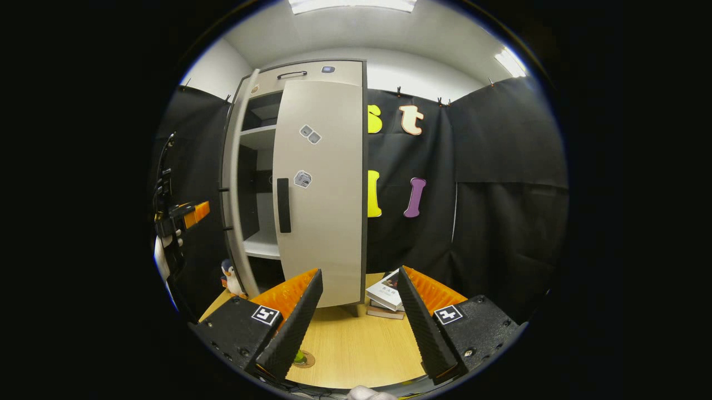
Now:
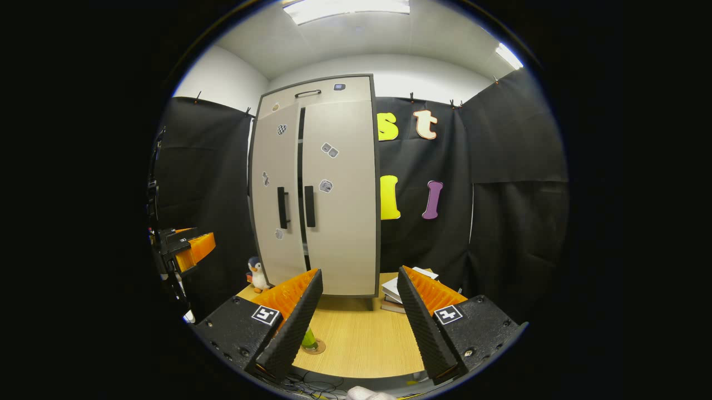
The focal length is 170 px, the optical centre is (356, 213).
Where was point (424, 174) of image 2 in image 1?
[406, 171]
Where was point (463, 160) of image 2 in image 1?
[448, 157]
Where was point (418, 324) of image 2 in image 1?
on the gripper
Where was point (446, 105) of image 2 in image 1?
[433, 102]
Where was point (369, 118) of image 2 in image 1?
[359, 104]
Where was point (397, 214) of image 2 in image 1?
[378, 212]
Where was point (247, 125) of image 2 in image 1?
[225, 113]
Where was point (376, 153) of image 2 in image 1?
[364, 142]
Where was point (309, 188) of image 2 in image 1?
[284, 180]
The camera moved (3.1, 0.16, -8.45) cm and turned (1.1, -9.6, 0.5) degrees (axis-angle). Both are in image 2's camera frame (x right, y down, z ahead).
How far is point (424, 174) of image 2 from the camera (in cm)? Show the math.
In image 1: (406, 171)
Lens distortion: too large to triangulate
Estimated depth ≈ 105.3 cm
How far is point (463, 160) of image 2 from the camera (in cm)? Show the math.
In image 1: (448, 157)
Lens distortion: too large to triangulate
Estimated depth ≈ 100.9 cm
